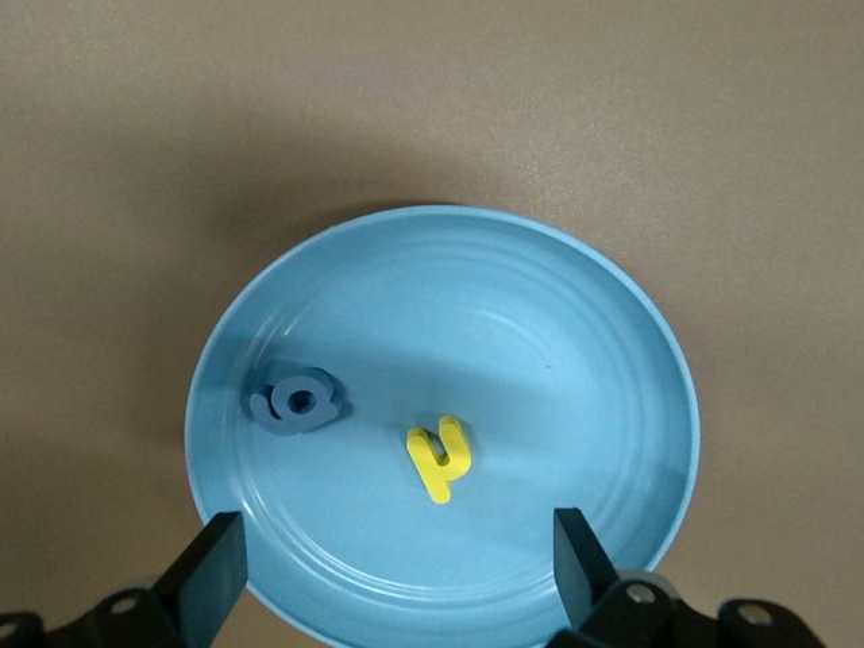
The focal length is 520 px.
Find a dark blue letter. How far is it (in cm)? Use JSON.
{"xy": [296, 401], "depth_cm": 21.2}
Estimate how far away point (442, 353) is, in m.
0.211
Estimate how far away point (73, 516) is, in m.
0.235
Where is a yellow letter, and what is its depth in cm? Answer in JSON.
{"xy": [440, 459], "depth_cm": 21.8}
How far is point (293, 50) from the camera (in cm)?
18.4
